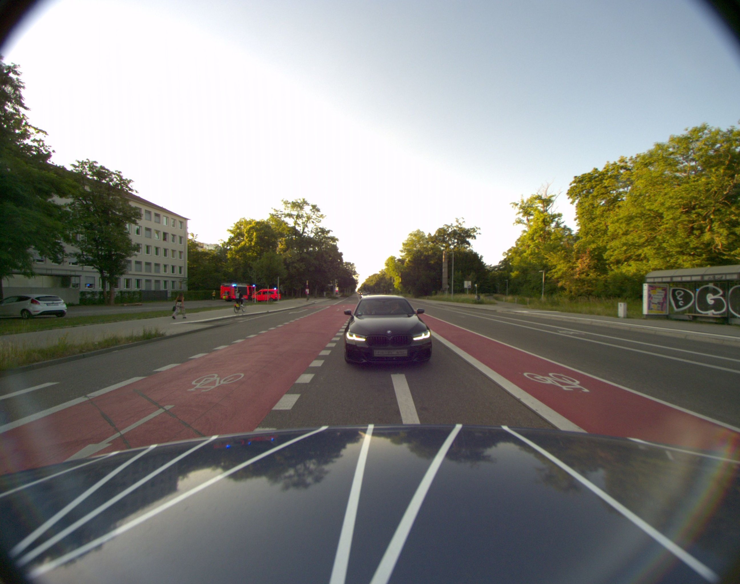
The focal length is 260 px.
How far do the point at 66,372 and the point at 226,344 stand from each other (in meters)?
3.54

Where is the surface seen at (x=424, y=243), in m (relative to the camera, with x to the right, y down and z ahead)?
(16.24, -15.71, 78.75)

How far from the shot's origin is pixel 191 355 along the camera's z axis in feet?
24.1

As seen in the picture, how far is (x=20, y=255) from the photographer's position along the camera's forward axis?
47.2 ft

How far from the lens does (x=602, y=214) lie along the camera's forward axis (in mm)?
37539

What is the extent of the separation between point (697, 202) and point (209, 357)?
116 feet

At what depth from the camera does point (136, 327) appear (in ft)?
39.5

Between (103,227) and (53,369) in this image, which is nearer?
(53,369)

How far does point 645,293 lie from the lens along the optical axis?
1580cm

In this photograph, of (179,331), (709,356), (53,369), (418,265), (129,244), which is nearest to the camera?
(53,369)

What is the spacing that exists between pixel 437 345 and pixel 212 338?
28.2 feet

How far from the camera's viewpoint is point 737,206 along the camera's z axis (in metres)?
20.2

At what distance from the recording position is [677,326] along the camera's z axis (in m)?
13.3

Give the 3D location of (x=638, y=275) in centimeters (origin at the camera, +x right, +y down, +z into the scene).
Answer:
(2392, -174, 2328)

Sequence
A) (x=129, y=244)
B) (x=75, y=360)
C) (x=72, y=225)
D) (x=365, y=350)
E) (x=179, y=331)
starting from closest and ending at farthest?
(x=365, y=350) → (x=75, y=360) → (x=179, y=331) → (x=72, y=225) → (x=129, y=244)

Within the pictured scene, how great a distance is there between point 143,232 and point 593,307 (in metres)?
65.9

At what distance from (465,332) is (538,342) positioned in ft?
8.31

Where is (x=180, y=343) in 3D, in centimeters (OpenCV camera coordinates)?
(-686, 173, 931)

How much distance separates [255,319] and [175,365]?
11.0 meters

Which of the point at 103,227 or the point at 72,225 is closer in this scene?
the point at 72,225

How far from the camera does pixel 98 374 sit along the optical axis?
5796 mm

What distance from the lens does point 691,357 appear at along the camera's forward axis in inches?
281

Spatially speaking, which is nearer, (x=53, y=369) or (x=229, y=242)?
(x=53, y=369)
